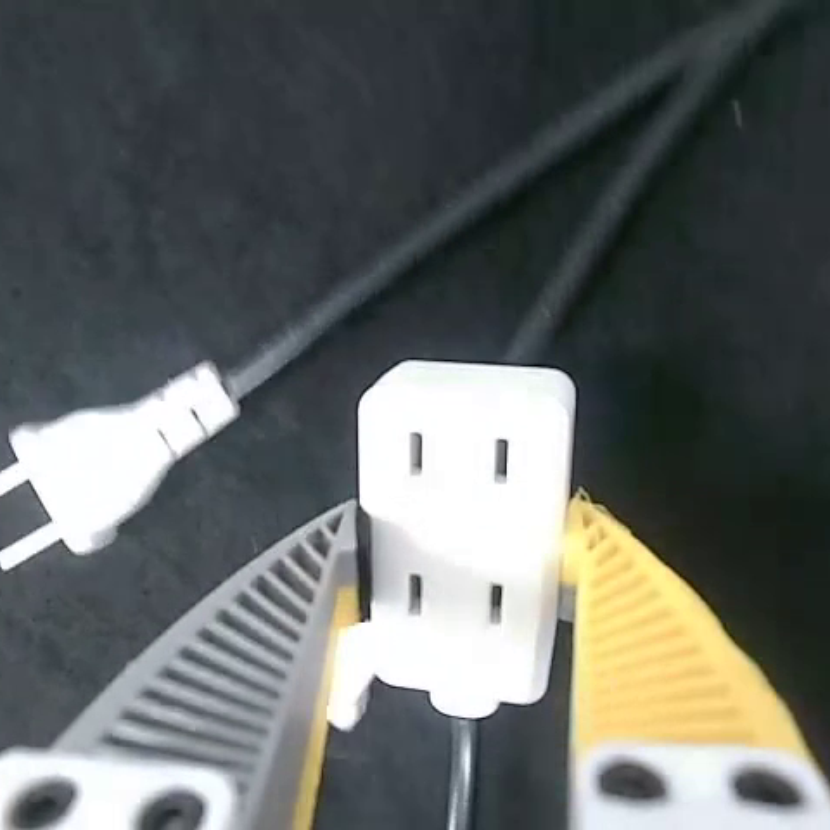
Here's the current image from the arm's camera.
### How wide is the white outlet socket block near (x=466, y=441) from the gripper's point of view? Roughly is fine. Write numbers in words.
three centimetres

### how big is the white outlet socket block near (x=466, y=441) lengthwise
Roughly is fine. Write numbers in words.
six centimetres

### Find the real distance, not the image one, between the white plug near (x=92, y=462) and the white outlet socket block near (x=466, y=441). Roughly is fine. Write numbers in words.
eight centimetres

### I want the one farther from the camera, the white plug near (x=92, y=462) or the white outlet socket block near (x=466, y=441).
the white plug

